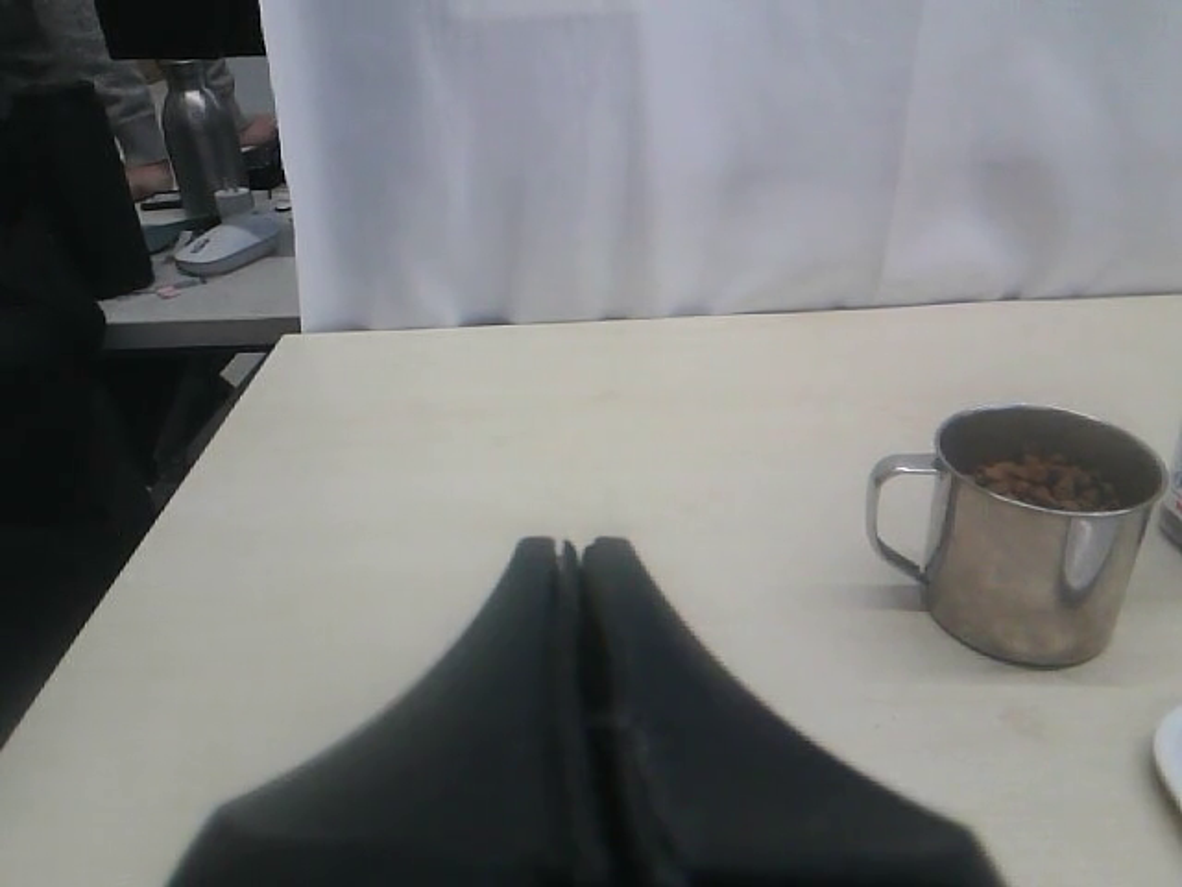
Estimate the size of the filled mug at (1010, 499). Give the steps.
Actual span ≈ 10.9 cm
Endpoints: (961, 641), (1042, 407)
Span in pixels = √((1042 − 961)² + (641 − 407)²) = 248 px
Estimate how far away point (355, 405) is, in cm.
60.4
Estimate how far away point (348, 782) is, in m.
0.06
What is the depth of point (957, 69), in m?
0.60
